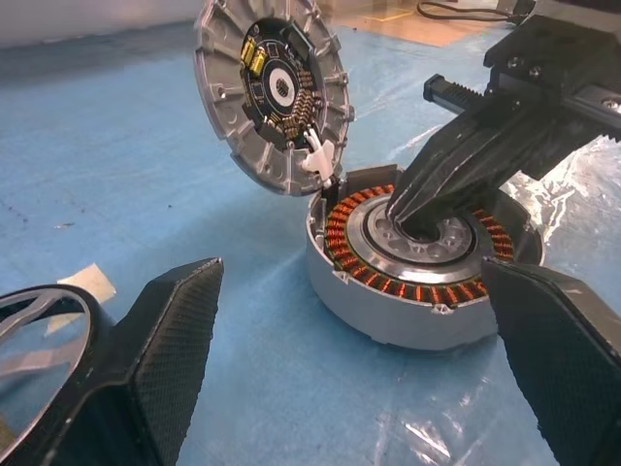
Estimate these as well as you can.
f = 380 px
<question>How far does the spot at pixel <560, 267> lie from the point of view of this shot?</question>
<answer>Estimated at 7.9 inches.</answer>
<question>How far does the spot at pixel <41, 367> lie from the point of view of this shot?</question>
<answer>Estimated at 5.3 inches.</answer>
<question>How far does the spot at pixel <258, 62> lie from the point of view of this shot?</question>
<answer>Estimated at 5.6 inches.</answer>
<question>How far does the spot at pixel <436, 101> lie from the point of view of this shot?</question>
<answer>Estimated at 7.7 inches.</answer>
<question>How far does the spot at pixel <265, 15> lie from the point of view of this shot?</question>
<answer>Estimated at 5.5 inches.</answer>
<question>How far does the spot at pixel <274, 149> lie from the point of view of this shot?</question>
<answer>Estimated at 5.8 inches.</answer>
